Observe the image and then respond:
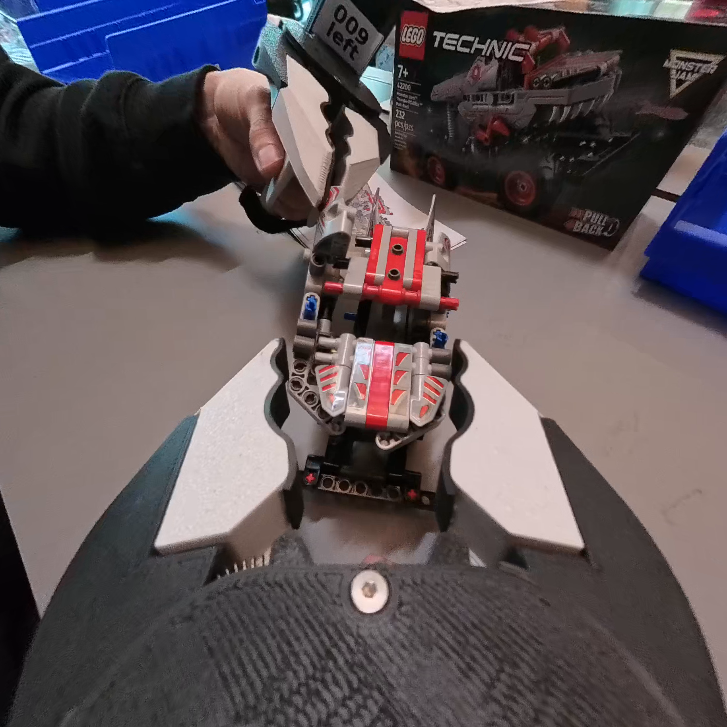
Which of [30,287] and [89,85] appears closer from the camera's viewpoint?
[89,85]

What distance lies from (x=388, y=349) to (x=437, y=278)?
4.0 cm

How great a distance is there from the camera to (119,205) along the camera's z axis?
284 millimetres

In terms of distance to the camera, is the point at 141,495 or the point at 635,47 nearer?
the point at 141,495

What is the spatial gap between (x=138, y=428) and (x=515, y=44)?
38.9 centimetres

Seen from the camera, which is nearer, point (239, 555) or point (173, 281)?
point (239, 555)

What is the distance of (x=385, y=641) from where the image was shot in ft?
0.144

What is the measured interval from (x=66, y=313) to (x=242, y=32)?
53.8cm

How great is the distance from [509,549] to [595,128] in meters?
0.325

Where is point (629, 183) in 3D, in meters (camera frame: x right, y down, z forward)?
(0.213, -0.143, 0.253)

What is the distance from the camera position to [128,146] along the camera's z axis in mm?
254

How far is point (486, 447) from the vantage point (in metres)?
0.079

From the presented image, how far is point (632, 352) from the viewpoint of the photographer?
220 mm

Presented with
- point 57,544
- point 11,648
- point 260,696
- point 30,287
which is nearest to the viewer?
point 260,696

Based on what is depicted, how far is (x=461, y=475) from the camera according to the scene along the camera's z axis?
0.236 ft

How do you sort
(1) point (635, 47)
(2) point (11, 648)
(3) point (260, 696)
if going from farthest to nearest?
(1) point (635, 47) → (2) point (11, 648) → (3) point (260, 696)

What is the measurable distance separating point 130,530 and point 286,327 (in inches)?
7.53

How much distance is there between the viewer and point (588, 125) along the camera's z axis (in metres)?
0.249

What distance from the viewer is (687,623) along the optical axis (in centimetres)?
4.8

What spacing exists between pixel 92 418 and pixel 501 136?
39.2 centimetres

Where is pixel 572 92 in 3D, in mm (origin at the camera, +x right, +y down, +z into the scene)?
(161, -207, 245)

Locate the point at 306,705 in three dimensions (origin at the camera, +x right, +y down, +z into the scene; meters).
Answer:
(-0.007, 0.042, 0.039)

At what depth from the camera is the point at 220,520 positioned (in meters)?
0.064
